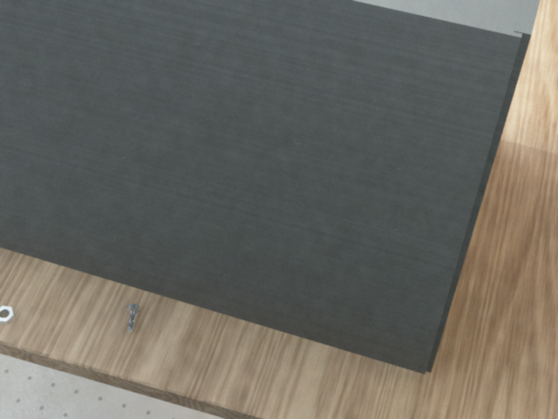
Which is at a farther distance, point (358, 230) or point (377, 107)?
point (358, 230)

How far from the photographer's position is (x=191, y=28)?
1.938 feet

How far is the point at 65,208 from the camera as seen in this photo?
2.738 feet

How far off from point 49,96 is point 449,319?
442mm

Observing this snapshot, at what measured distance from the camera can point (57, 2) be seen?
0.614 metres

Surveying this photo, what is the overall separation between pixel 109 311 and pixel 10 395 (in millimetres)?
835

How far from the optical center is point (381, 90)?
57.8cm

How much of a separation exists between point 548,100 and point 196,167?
526 millimetres

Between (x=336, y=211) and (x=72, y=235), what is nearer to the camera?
(x=336, y=211)

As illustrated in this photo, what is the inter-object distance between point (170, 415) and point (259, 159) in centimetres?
103.4

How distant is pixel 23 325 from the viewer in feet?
2.928

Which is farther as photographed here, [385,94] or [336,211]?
[336,211]

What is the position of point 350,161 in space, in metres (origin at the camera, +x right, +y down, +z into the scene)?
(0.051, -0.034, 0.645)

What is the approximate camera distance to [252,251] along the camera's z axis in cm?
78.7

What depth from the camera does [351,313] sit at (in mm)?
814

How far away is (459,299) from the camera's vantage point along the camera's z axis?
906 millimetres

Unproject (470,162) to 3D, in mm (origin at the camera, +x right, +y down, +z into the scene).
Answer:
(128, -31, 604)
